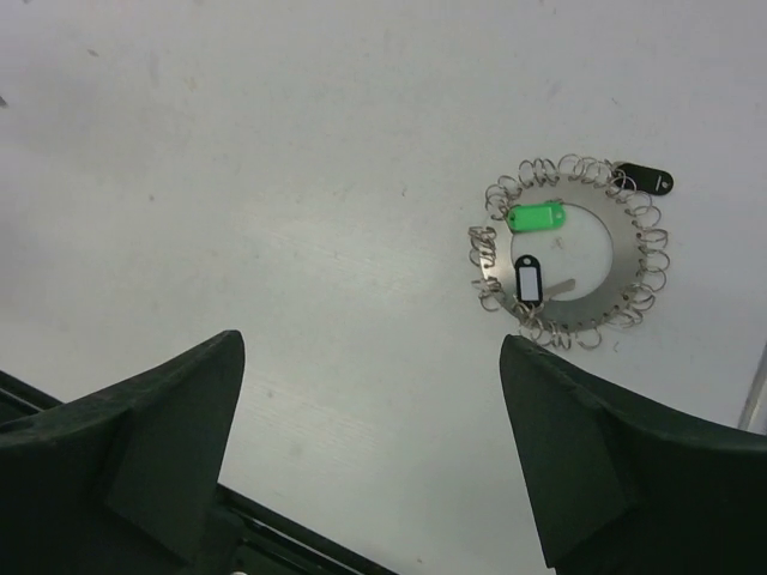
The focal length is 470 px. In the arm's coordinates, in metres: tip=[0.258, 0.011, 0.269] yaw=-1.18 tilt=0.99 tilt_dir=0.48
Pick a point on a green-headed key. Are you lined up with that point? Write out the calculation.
Green-headed key: pixel (536, 217)
Going straight down, the gripper lands at: (418, 343)
Gap right in the picture ≈ 0.104 m
Gap up in the picture ≈ 0.108 m
Picture right, in the arm's axes = (cos(yaw), sin(yaw)) = (cos(-1.18), sin(-1.18)) = (0.381, -0.925)
Picture up, in the arm's axes = (-sin(yaw), cos(yaw)) = (0.925, 0.381)
Move = gap right × picture right + gap up × picture up = 0.104 × (0.381, -0.925) + 0.108 × (0.925, 0.381) = (0.140, -0.055) m
Target = tip + move = (0.258, 0.011) + (0.140, -0.055) = (0.398, -0.044) m
Length of the move = √(0.140² + (-0.055)²) = 0.150 m
Lined up (within 0.02 m)? 0.150 ≥ 0.02, so no
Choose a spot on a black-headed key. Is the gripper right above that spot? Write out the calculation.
Black-headed key: pixel (529, 280)
Going straight down, the gripper lands at: (418, 343)
Gap right in the picture ≈ 0.097 m
Gap up in the picture ≈ 0.053 m
Picture right, in the arm's axes = (cos(yaw), sin(yaw)) = (cos(-1.18), sin(-1.18)) = (0.381, -0.925)
Picture up, in the arm's axes = (-sin(yaw), cos(yaw)) = (0.925, 0.381)
Move = gap right × picture right + gap up × picture up = 0.097 × (0.381, -0.925) + 0.053 × (0.925, 0.381) = (0.086, -0.070) m
Target = tip + move = (0.258, 0.011) + (0.086, -0.070) = (0.344, -0.059) m
Length of the move = √(0.086² + (-0.070)²) = 0.111 m
Lined up (within 0.02 m)? 0.111 ≥ 0.02, so no
